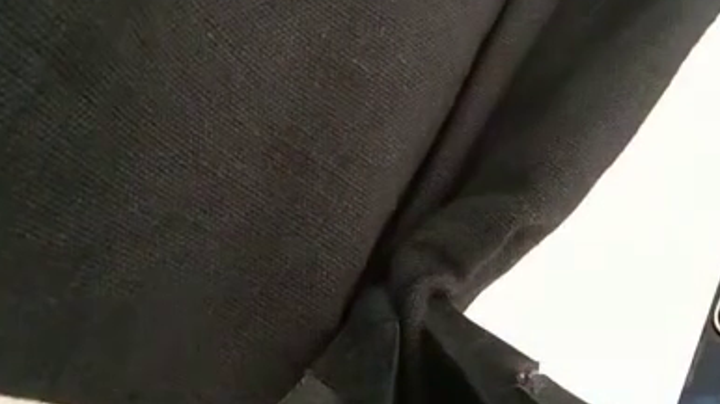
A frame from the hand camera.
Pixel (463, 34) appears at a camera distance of 12.2 cm.
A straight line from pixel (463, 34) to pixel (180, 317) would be 7.6 cm long.
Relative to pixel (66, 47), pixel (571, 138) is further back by 4.3 cm.
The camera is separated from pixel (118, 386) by 9.9 cm.
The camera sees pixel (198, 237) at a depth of 10.0 cm.
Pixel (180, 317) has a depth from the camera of 10.1 cm.
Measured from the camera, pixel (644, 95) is 13.7 cm away.
